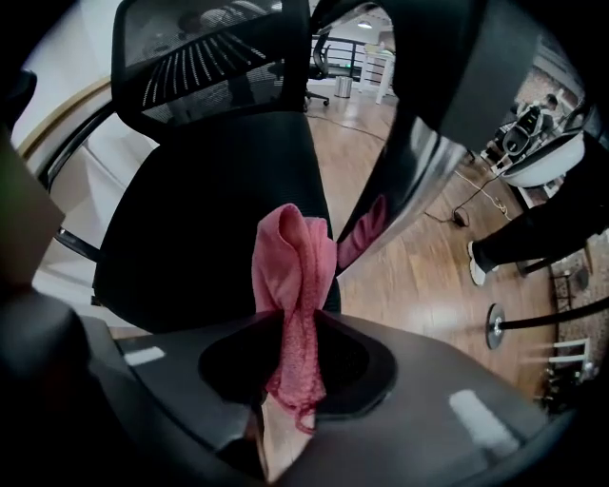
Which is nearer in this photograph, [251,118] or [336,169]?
[251,118]

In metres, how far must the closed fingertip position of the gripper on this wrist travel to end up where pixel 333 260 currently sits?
0.049

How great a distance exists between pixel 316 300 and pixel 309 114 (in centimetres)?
170.7

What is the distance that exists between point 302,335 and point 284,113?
15.90 inches

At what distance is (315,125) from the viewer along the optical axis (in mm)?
1079

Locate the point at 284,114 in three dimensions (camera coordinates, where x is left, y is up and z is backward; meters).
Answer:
(0.040, 0.288, -0.267)

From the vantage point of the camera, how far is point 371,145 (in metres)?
0.947

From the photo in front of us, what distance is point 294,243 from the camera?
4.38 inches

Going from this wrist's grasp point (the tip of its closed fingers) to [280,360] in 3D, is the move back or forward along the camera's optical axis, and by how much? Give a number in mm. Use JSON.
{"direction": "back", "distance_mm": 20}

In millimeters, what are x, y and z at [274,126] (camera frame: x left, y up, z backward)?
(57, 232, -248)

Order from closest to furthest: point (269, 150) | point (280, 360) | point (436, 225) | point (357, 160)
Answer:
1. point (280, 360)
2. point (269, 150)
3. point (436, 225)
4. point (357, 160)

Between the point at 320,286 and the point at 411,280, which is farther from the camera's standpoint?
the point at 411,280

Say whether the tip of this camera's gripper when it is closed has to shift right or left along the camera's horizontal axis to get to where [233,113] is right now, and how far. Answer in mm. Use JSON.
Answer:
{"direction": "left", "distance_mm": 161}

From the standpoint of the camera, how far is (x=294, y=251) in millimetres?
108

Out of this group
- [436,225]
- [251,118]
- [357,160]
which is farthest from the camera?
[357,160]

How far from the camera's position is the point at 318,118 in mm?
1140

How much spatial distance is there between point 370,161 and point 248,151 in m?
0.926

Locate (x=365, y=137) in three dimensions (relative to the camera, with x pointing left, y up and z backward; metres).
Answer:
(-0.531, 0.859, -0.996)

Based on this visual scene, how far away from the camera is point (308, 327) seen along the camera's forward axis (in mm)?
90

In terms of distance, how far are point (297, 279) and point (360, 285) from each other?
53.1 cm

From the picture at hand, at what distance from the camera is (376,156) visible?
88.4 centimetres

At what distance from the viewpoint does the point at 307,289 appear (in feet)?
0.325

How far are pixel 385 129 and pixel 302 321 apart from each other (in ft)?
5.624

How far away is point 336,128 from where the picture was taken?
104.9 cm

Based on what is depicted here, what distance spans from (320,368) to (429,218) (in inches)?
37.64

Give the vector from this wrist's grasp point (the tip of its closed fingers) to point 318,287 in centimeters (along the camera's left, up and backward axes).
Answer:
(-1.9, 1.8, 0.6)

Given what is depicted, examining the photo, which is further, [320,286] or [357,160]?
[357,160]
